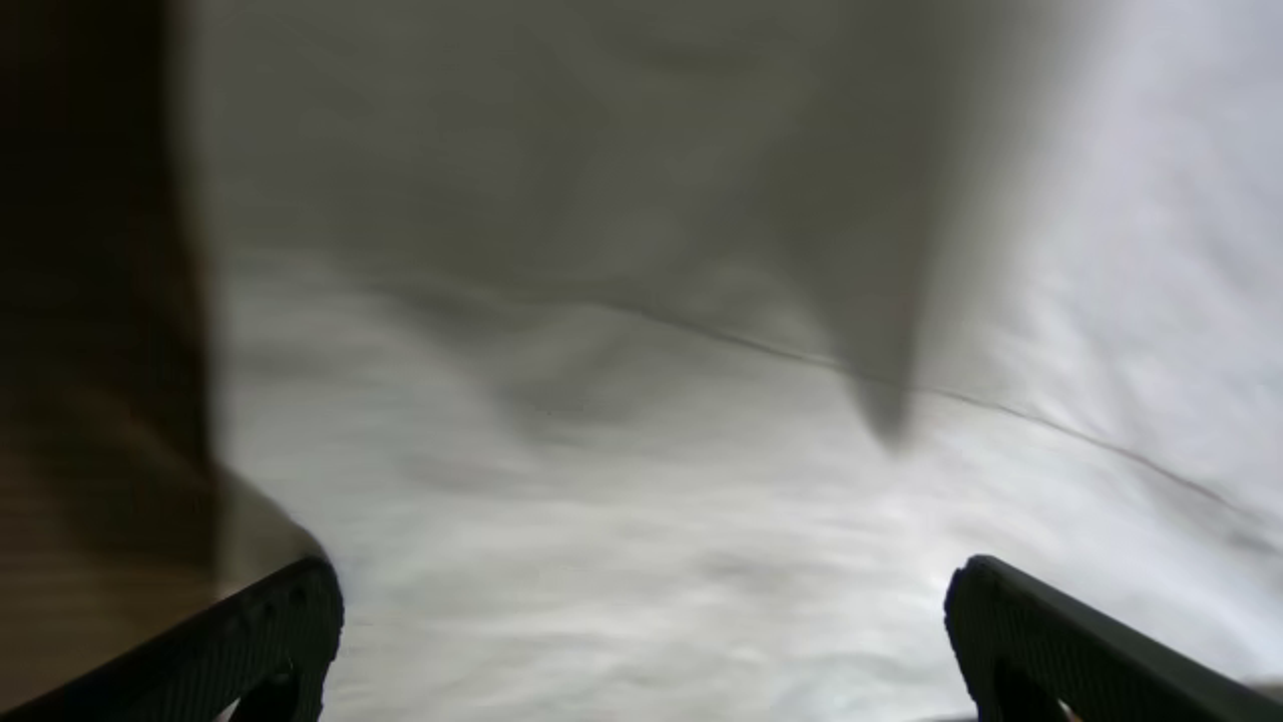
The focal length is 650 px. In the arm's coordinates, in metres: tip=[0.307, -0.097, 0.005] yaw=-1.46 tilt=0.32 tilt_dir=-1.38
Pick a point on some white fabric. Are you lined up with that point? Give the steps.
White fabric: at (630, 237)
Going straight down, the gripper lands at: (612, 528)
Error right in the picture ≈ 0.003 m
Error up in the picture ≈ 0.049 m
Picture right, in the arm's axes = (cos(yaw), sin(yaw)) = (cos(-1.46), sin(-1.46)) = (0.111, -0.994)
Picture up, in the arm's axes = (-sin(yaw), cos(yaw)) = (0.994, 0.111)
Move = error right × picture right + error up × picture up = 0.003 × (0.111, -0.994) + 0.049 × (0.994, 0.111) = (0.049, 0.002) m
Goal = tip + move = (0.307, -0.097) + (0.049, 0.002) = (0.356, -0.095) m
Length of the move = √(0.049² + 0.002²) = 0.049 m
Lined up (within 0.02 m)? 0.049 ≥ 0.02, so no
